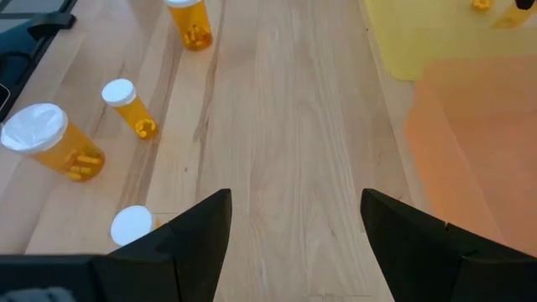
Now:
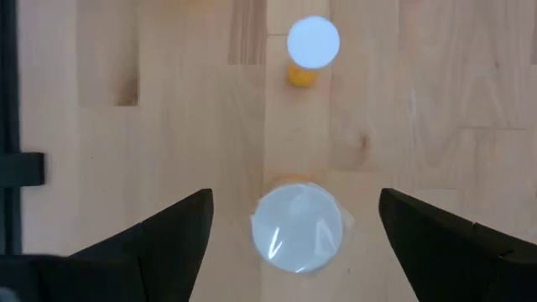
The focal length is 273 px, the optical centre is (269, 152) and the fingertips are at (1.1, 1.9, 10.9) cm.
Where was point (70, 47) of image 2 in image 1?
out of view
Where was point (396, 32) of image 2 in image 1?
[248, 209]
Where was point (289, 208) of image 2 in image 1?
out of view
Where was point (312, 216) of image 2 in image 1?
out of view
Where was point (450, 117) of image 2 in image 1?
[298, 284]
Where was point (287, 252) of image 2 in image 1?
out of view
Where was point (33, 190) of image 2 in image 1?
out of view
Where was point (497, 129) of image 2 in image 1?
[345, 296]
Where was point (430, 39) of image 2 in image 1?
[275, 214]
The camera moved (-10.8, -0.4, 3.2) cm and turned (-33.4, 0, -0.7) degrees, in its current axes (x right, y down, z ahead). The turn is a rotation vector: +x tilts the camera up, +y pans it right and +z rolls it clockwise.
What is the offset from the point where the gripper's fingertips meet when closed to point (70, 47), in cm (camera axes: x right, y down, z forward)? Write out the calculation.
In image 1: out of view, so can't triangulate
Depth ≈ 20.1 cm
Right of the camera ≈ -14.8 cm
Down from the camera ≈ -7.9 cm
Offset = (right, down, depth) − fingertips = (-14.8, -7.9, 20.1) − (1.1, 1.9, 10.9) = (-15.9, -9.8, 9.2) cm
Between the fingers? no
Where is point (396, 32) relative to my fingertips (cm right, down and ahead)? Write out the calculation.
In image 1: (248, 209)
Lens distortion: small
Without the rotation = (248, 209) rotated by (33.4, 0, 0.7) degrees = (247, 44)
Parallax in x = 247 − 396 = -149 px
Pixels from centre = 247 − 269 = -22 px
Depth = (focal length × move right − pixels from centre × move ahead) ÷ parallax = (273 × (-10.8) − (-22) × 3.2) ÷ (-149) = (-2948.4 − (-70.4)) ÷ (-149) = -2878 ÷ (-149) = 19.3 cm
Right of the camera ≈ 9.1 cm
Down from the camera ≈ -8.6 cm
Offset = (right, down, depth) − fingertips = (9.1, -8.6, 19.3) − (1.1, 1.9, 10.9) = (8.0, -10.5, 8.4) cm
Between the fingers? no
